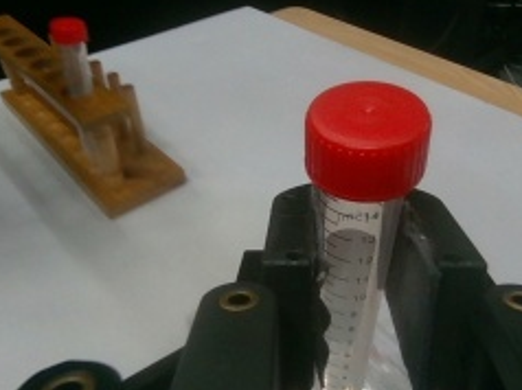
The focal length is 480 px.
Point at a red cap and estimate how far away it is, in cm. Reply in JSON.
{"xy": [369, 123], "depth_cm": 7.6}
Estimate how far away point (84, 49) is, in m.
0.316
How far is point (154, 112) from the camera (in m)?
0.477
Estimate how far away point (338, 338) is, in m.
0.102
